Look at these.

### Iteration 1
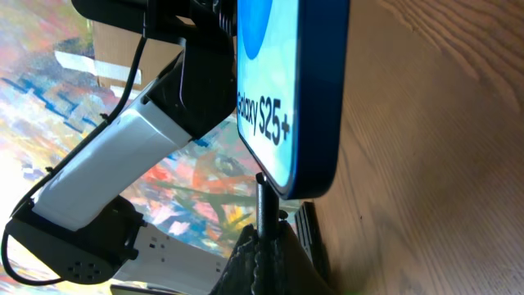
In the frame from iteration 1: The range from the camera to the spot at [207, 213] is 131.0 cm.
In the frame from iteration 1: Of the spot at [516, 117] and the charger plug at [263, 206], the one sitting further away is the spot at [516, 117].

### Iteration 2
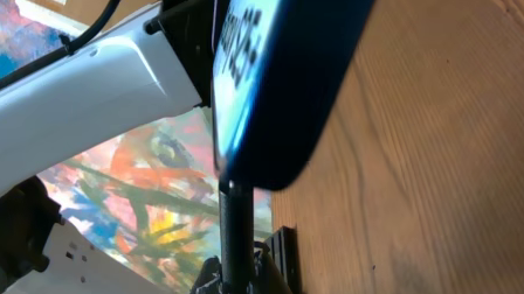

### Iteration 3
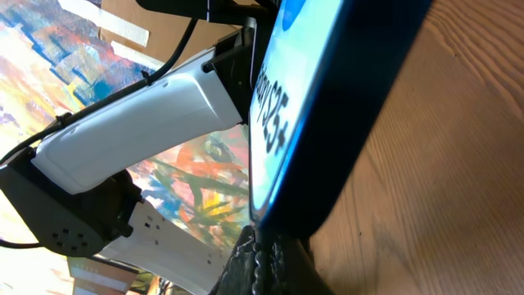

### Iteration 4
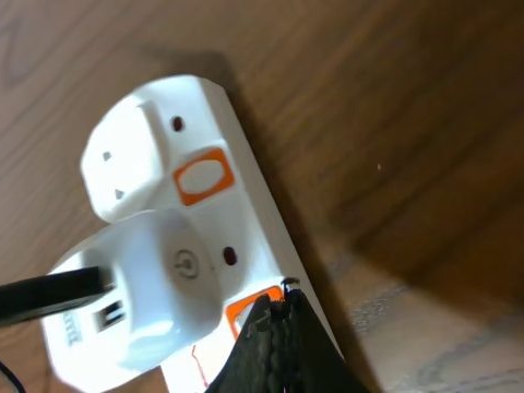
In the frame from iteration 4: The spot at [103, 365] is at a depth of 10.7 cm.

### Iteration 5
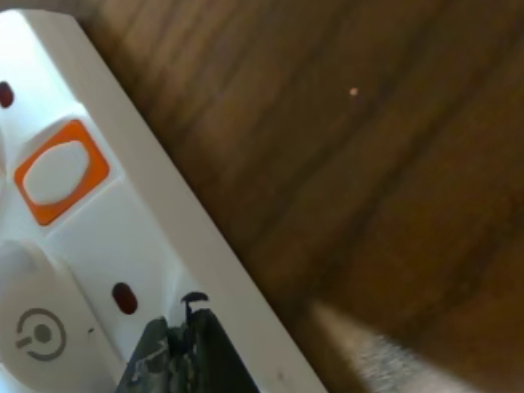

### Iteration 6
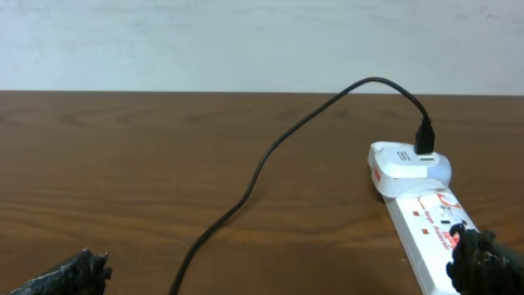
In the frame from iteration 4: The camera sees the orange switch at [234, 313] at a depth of 12.1 cm.
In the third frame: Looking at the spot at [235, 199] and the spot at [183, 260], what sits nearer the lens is the spot at [183, 260].
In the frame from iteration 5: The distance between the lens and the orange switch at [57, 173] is 10.7 cm.
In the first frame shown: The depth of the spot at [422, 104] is 35.8 cm.
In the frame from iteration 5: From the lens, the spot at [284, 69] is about 10.3 cm away.
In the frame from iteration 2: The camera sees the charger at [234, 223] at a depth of 7.8 cm.
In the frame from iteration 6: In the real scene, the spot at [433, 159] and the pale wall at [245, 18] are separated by 36.4 cm, point to point.
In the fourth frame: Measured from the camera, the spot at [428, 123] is 11.0 cm away.
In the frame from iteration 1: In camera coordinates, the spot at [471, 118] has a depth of 28.8 cm.
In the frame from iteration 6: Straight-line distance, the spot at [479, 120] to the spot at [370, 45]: 19.9 cm.
